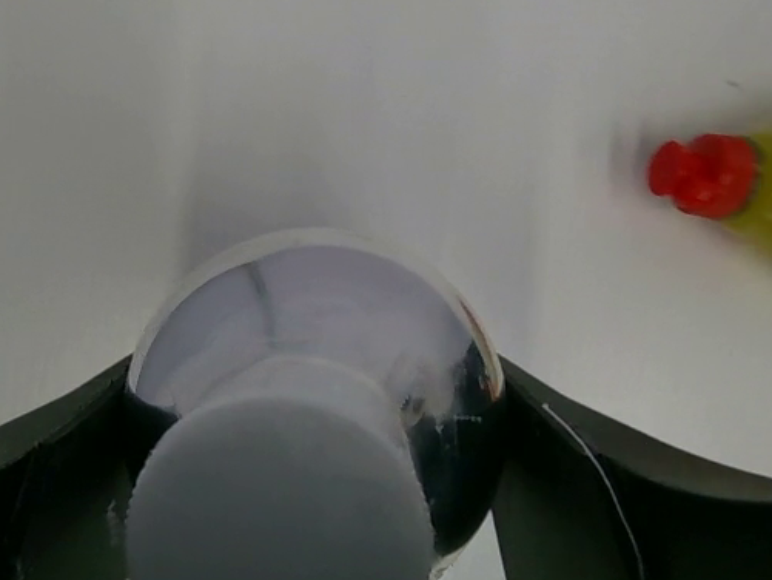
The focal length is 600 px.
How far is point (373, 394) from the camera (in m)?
0.083
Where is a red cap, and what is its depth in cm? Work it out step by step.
Pixel: (708, 173)
Opposite edges: (698, 215), (706, 135)
Span in the image = √((706 - 698)² + (215 - 135)²) = 80 px
Actual span ≈ 2.8 cm
Depth = focal length · actual span / span in the image = 600 · 2.8 / 80 = 21.0 cm
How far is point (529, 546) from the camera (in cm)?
10.6
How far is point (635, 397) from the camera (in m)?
0.245
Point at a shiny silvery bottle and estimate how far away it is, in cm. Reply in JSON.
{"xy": [324, 375], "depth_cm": 8.0}
